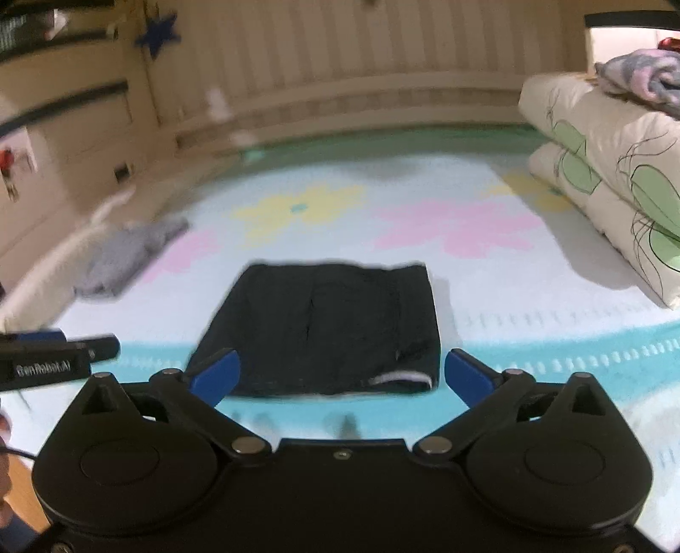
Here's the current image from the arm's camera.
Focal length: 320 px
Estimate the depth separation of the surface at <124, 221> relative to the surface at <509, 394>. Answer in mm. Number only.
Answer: 735
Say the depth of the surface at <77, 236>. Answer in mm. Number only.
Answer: 671
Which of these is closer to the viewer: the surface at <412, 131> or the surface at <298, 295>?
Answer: surface at <298, 295>
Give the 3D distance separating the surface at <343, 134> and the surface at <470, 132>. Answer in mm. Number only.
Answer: 500
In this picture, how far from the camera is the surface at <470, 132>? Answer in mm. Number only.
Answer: 1060
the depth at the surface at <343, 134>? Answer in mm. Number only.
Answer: 1162
